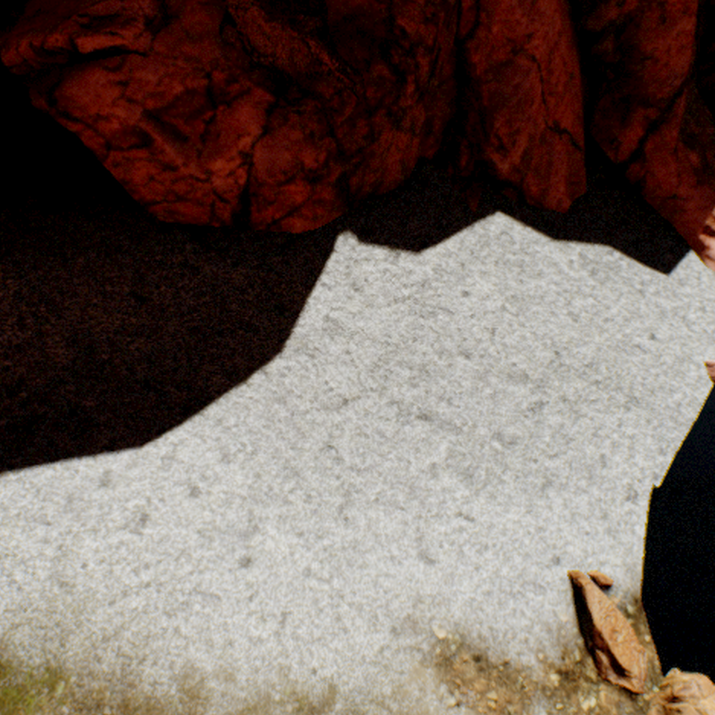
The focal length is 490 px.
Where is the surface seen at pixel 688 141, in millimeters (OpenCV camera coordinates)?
(9196, -6075, 13555)

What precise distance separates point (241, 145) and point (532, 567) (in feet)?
27.4

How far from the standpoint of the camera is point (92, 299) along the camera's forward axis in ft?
25.2

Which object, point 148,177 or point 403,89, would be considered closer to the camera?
point 148,177

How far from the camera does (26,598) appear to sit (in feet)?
19.6

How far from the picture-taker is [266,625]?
6.41 m

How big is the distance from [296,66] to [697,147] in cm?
1191

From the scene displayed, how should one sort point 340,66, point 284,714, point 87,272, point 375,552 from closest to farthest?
point 284,714 → point 375,552 → point 87,272 → point 340,66

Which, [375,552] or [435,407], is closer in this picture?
[375,552]

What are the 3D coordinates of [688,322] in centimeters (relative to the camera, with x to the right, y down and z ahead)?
(797, -90, 1207)

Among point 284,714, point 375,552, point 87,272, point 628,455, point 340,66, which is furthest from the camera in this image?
point 628,455

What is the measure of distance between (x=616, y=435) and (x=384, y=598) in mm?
5791

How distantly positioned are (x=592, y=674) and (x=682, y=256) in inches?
409

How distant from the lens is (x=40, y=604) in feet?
19.5

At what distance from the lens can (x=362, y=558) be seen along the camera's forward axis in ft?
23.5

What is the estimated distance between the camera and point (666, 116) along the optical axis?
12.9 meters

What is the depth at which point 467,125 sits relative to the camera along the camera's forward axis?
10223 mm

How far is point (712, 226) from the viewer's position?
13.5 metres

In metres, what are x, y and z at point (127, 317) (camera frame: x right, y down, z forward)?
(-3.75, -0.66, 7.76)

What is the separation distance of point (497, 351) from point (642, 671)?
5.34m

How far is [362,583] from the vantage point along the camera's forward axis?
699 centimetres

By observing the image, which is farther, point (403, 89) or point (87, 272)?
point (403, 89)

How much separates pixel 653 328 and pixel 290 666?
10.3 meters
